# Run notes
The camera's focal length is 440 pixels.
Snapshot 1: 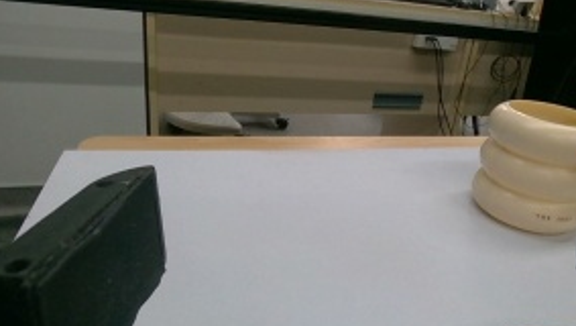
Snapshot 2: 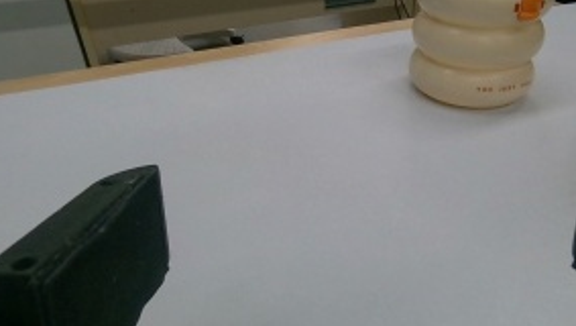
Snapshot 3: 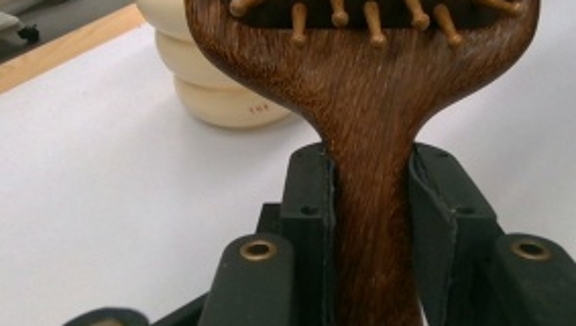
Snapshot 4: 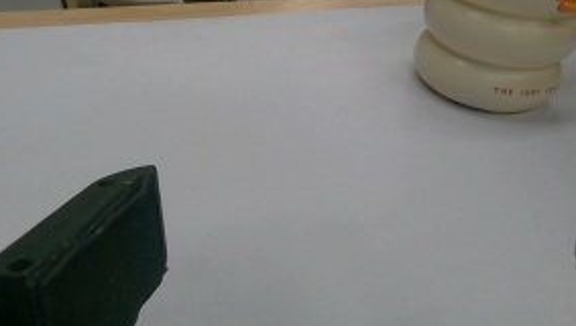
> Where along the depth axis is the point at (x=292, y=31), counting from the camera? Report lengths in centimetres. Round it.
38 cm.
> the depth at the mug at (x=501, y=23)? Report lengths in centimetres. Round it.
25 cm.
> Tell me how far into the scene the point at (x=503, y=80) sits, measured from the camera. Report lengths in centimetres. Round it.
26 cm.
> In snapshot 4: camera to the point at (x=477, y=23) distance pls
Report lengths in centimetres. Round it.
25 cm.
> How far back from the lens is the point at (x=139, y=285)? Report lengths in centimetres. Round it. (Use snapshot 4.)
8 cm.
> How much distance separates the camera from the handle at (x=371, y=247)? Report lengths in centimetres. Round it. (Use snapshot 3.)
9 cm.
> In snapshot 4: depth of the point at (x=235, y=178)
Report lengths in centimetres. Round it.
22 cm.
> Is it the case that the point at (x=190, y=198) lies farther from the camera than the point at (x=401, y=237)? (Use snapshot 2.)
Yep.
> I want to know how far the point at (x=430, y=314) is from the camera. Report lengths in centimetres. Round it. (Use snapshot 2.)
19 cm.
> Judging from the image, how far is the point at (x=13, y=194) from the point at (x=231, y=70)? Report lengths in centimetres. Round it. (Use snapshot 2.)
22 cm.
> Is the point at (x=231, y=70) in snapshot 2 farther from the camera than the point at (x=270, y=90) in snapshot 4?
Yep.
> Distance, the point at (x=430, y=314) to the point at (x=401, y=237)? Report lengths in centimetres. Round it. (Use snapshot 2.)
5 cm.
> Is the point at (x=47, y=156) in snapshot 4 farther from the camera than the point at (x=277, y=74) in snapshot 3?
Yep.
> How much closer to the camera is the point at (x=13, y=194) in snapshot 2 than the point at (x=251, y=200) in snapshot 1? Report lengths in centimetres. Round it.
11 cm.
